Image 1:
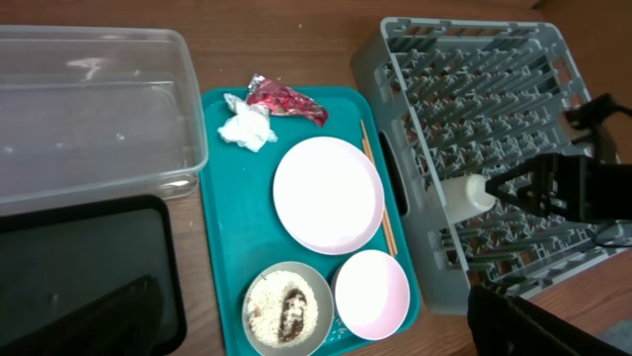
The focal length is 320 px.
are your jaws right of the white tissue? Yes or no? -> yes
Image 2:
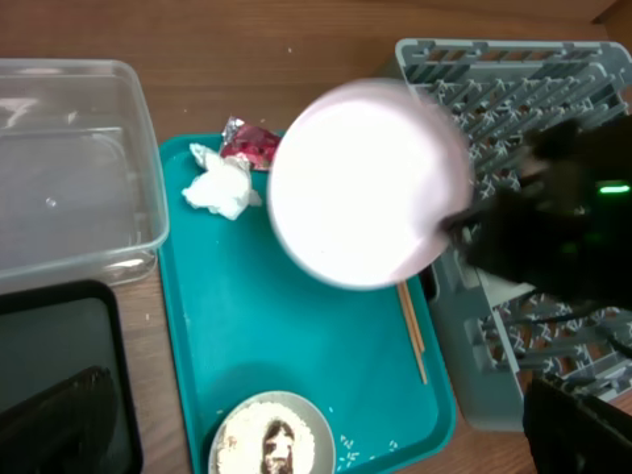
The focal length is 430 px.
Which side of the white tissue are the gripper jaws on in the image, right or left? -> right
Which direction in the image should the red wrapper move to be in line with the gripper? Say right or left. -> right
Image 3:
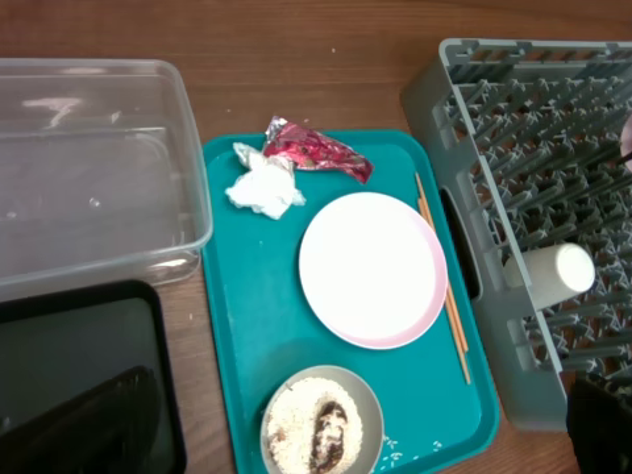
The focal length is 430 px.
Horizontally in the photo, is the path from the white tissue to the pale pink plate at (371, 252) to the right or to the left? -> right
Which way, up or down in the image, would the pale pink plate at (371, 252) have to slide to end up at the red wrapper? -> up
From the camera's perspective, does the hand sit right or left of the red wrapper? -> right
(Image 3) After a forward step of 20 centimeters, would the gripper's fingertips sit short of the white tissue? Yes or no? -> yes
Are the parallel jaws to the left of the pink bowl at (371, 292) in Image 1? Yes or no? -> yes
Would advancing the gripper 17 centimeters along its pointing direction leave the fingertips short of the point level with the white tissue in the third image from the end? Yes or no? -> yes
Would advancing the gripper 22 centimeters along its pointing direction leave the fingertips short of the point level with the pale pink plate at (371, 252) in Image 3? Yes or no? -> yes
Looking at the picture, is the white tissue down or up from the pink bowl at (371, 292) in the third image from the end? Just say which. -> up
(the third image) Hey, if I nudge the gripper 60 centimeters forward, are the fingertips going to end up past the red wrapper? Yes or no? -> yes
